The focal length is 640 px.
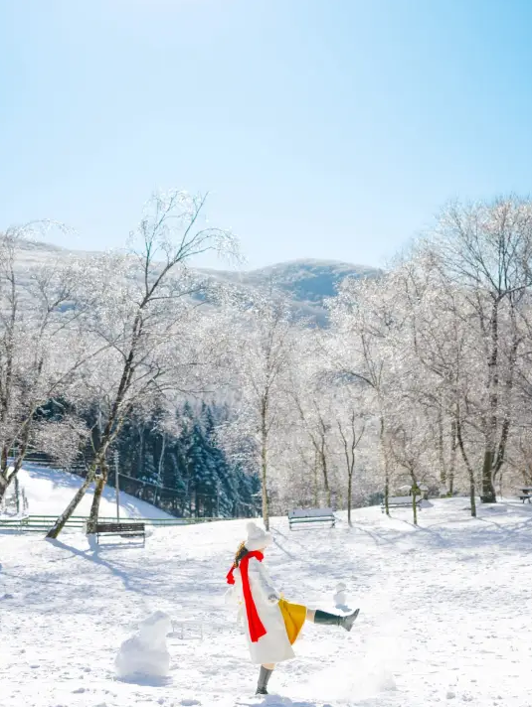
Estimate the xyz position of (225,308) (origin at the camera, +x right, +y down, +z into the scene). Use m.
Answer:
(-1.23, -1.36, 19.36)

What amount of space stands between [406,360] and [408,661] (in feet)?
64.0

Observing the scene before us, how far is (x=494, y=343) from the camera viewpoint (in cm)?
2514

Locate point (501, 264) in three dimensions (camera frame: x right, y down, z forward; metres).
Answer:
(9.56, -3.61, 25.84)

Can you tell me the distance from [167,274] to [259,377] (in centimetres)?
666

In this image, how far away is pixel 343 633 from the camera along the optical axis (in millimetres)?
10007

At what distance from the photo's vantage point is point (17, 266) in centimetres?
1893

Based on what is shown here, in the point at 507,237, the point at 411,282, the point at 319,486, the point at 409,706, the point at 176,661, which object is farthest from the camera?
the point at 319,486

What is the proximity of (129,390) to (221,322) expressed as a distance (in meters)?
3.53

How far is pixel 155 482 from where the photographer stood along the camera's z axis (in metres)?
64.8

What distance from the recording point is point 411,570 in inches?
594

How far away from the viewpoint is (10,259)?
60.7 ft

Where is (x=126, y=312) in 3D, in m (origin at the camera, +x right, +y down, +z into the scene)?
(-4.19, -1.24, 19.39)

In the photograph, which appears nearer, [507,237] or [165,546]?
[165,546]

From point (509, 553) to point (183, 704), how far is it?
12310 millimetres

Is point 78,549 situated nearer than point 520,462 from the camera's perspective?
Yes

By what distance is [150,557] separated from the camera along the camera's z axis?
60.2 feet

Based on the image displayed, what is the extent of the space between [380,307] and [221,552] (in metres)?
15.5

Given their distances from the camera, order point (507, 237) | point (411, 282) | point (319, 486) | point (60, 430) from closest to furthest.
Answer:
point (60, 430) → point (507, 237) → point (411, 282) → point (319, 486)

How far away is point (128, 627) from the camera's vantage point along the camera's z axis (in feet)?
35.0

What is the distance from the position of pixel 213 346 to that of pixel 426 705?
1436 cm

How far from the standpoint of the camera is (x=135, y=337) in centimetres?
1904

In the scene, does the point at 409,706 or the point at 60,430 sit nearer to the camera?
the point at 409,706
